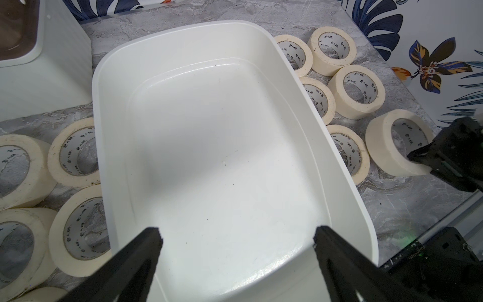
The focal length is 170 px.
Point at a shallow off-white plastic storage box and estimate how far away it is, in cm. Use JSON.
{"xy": [222, 167], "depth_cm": 32.7}
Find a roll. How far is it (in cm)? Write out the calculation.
Position in the image: (400, 122)
Opposite edges: (399, 109), (399, 176)
Size in pixels = 176 - 109 = 67 px
Physical size ~ 12.7 cm
Distance from the camera = focal length * physical size / size in pixels = 170 * 12.7 / 67 = 32.2 cm
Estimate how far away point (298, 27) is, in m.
0.466
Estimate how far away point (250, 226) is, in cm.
29.9
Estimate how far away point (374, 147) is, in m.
0.335
